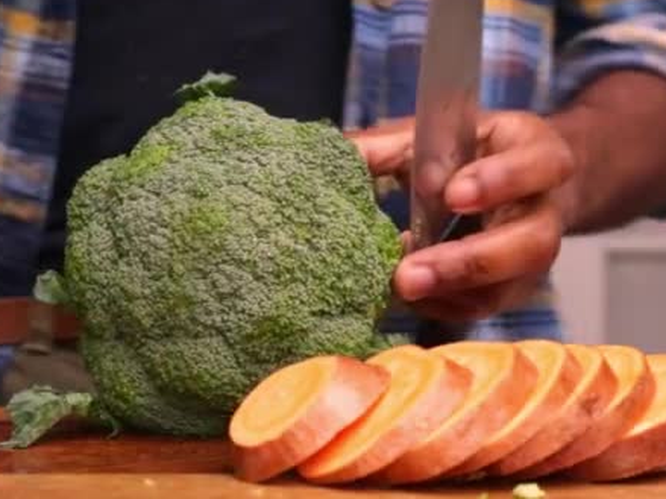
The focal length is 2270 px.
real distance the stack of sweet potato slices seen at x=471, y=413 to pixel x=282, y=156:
17.5 cm
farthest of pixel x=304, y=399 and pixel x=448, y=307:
pixel x=448, y=307
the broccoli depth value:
100.2 cm
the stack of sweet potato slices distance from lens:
91.3 cm
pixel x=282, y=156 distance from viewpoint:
103.0 cm
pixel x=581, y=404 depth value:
92.3 cm
